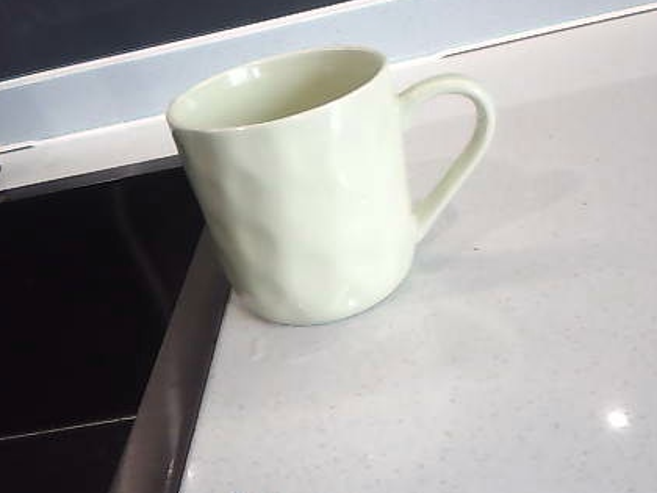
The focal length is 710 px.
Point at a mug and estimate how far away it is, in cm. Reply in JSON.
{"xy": [288, 140], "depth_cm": 24.9}
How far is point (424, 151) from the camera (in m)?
0.423
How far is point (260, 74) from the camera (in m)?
0.316
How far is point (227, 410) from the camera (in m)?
0.262
